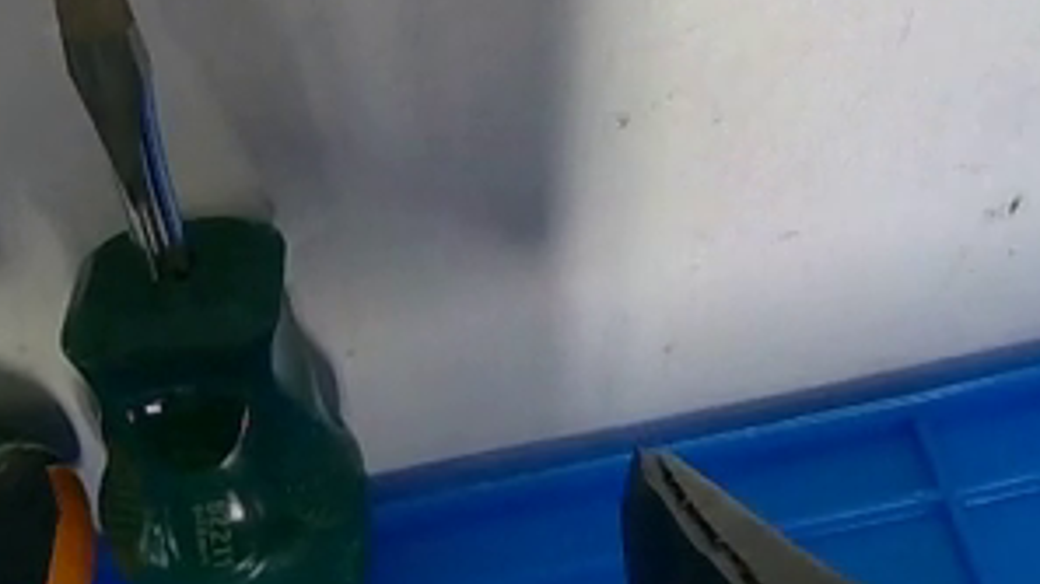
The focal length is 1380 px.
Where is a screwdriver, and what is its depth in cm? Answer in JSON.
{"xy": [232, 501], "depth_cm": 16.1}
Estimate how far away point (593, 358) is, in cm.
18.6
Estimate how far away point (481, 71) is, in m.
0.150
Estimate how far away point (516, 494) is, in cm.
19.7
